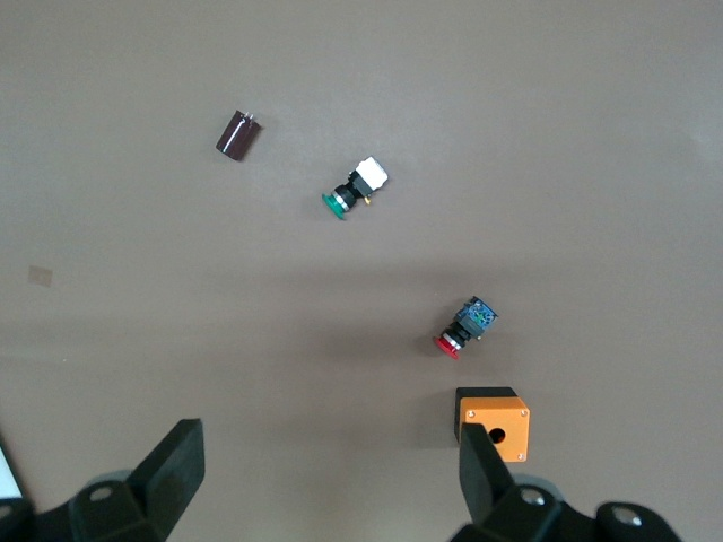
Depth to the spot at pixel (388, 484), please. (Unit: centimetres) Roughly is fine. around 61 cm
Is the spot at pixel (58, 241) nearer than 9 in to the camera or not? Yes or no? no
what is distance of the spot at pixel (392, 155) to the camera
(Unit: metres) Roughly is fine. around 0.53 m
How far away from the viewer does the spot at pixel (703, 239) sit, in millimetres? around 546 mm
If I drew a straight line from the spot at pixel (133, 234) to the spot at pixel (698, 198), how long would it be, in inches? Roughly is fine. around 28 in
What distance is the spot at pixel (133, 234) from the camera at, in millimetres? around 549 mm
